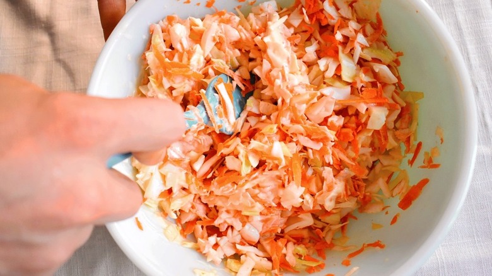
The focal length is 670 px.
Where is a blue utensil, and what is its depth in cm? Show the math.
Location: (203, 113)
Endpoints: (107, 166), (252, 79)
Apparent span = √((252 - 107)² + (166 - 79)²) = 169 px
Real span ≈ 9.8 cm
Distance from the camera = focal length × real span / apparent span = 670 × 9.8 / 169 = 38.9 cm
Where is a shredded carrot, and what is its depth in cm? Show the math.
Location: (412, 194)
Endpoints: (400, 208), (427, 178)
Apparent span = √((427 - 400)² + (208 - 178)²) = 40 px
Real span ≈ 2.2 cm
Distance from the camera = focal length × real span / apparent span = 670 × 2.2 / 40 = 36.9 cm
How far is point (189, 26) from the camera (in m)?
0.397
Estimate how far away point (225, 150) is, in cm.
38.8
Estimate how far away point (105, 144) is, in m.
0.257
